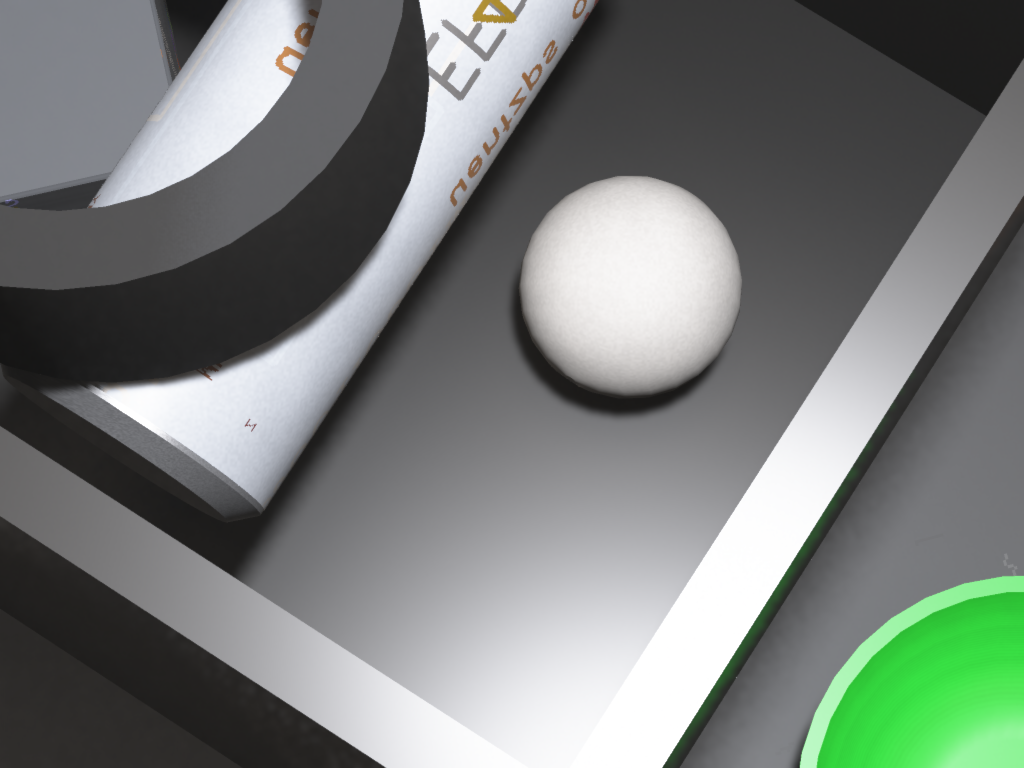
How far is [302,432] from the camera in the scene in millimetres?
503

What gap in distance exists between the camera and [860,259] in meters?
0.603

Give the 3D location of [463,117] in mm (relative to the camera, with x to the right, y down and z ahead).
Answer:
(-8, -44, 502)

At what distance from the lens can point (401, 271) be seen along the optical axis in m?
0.505

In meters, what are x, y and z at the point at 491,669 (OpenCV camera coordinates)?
(-0.004, 0.055, 0.584)

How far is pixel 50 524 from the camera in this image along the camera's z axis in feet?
1.214

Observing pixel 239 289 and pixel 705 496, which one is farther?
pixel 705 496

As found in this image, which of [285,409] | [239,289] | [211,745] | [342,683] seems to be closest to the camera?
[342,683]

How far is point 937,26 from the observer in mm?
585

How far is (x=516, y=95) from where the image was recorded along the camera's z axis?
510 mm

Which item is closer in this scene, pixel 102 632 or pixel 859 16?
pixel 102 632

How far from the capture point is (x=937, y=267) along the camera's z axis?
0.378 metres

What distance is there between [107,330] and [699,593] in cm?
12.3

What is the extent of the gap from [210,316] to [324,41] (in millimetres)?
47

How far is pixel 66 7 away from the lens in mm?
539

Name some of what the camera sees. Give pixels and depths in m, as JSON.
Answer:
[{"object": "ball", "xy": [630, 287], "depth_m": 0.559}]

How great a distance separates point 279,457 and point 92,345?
0.052m

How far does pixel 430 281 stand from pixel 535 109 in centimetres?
4.2
